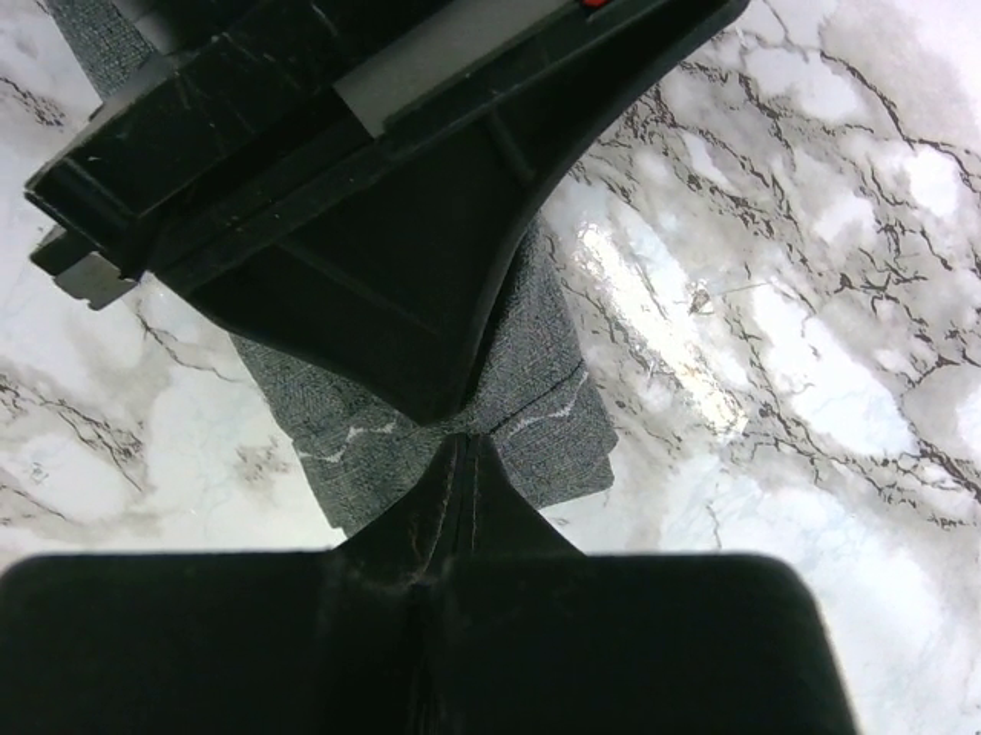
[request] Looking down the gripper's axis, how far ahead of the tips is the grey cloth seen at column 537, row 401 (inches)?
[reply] 0.6 inches.
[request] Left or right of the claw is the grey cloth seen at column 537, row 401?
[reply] Right.
